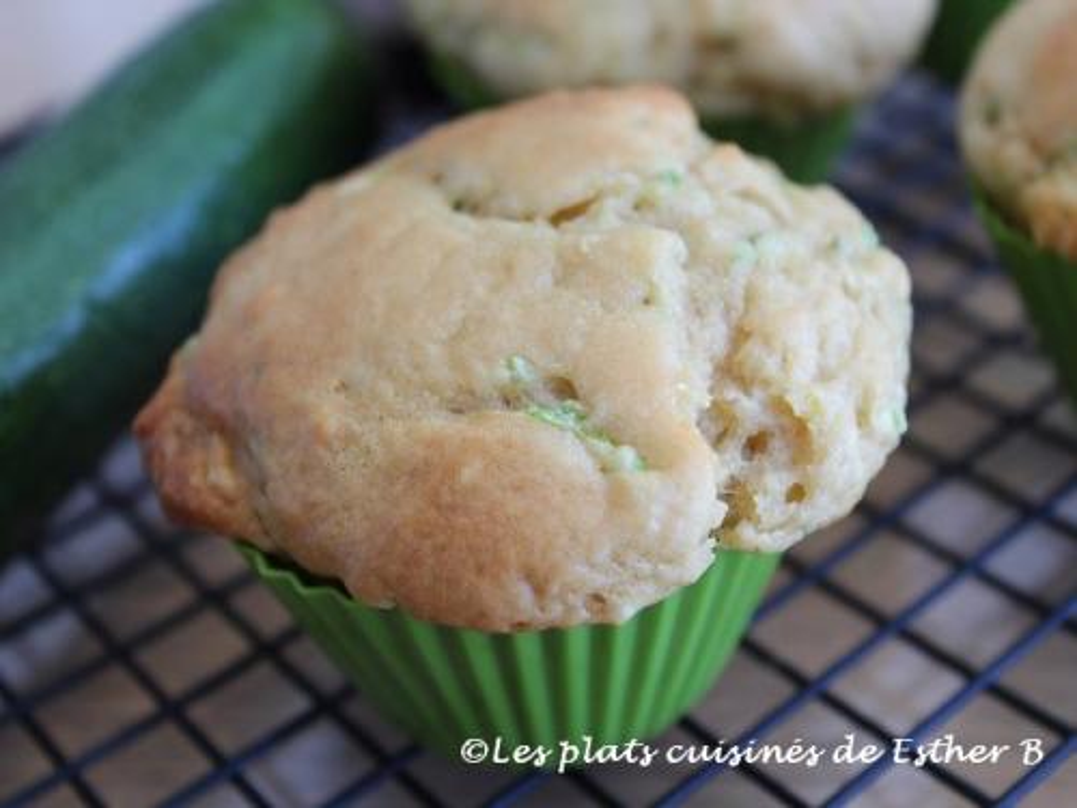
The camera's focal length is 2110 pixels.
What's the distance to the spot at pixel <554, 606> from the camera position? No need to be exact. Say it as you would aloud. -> twenty-four centimetres
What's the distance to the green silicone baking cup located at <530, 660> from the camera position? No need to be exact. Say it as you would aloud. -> twenty-six centimetres
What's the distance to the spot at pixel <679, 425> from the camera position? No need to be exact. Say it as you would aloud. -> twenty-five centimetres
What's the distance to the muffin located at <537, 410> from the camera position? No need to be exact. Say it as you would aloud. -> twenty-five centimetres
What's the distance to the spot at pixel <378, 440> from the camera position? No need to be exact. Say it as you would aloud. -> twenty-five centimetres
